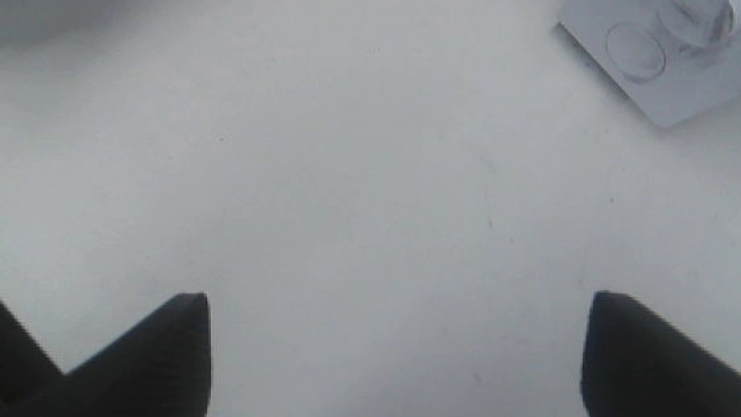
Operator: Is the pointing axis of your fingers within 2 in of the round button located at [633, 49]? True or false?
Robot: false
